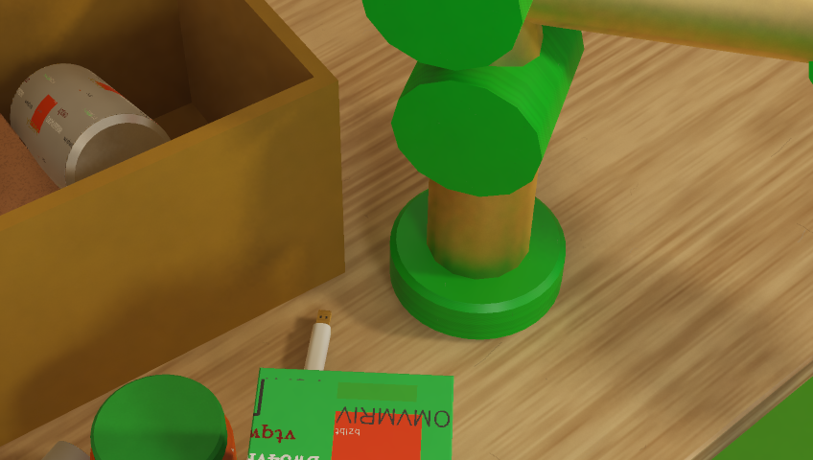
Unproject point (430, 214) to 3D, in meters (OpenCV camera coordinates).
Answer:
(0.015, -0.010, 0.853)

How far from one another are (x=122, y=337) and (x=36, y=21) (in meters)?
0.212

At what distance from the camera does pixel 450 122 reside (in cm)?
74.9

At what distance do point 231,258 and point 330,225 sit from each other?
2.74 inches

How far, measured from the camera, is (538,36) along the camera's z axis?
746mm

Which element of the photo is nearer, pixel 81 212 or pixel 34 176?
pixel 81 212

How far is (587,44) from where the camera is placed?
3.467ft

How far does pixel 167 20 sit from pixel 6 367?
0.911 ft

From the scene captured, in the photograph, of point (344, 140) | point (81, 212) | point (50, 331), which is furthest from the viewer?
point (344, 140)

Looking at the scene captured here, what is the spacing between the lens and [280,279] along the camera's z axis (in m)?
0.875

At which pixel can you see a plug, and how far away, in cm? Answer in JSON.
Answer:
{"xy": [318, 341], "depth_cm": 86.0}

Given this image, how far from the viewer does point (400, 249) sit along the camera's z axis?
87.9 centimetres

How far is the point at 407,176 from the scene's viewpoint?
3.172ft

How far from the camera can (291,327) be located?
2.895 feet

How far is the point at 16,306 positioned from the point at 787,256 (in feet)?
1.610

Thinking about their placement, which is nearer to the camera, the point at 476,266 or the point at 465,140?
the point at 465,140

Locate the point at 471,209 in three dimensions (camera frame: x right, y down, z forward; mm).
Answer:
(38, -12, 817)

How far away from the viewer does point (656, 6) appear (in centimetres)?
72.2
